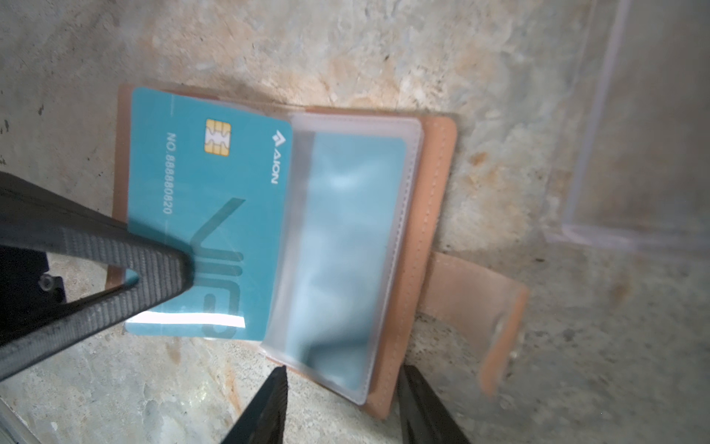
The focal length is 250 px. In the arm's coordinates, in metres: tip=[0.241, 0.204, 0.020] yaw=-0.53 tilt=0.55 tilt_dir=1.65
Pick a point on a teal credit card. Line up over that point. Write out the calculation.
Teal credit card: pixel (210, 153)
Going straight down, the gripper lands at: (353, 364)
Gap right in the picture ≈ -0.049 m
Gap up in the picture ≈ 0.079 m
Picture right, in the arm's axes = (cos(yaw), sin(yaw)) = (cos(-0.53), sin(-0.53)) = (0.863, -0.506)
Picture up, in the arm's axes = (-sin(yaw), cos(yaw)) = (0.506, 0.863)
Move = gap right · picture right + gap up · picture up = -0.049 · (0.863, -0.506) + 0.079 · (0.506, 0.863) = (-0.002, 0.093) m
New position = tip + move = (0.241, 0.204) + (-0.002, 0.093) = (0.239, 0.297) m
Distance to move = √((-0.002)² + 0.093²) = 0.093 m
Lined up before moving (within 0.02 m)? 0.093 ≥ 0.02, so no
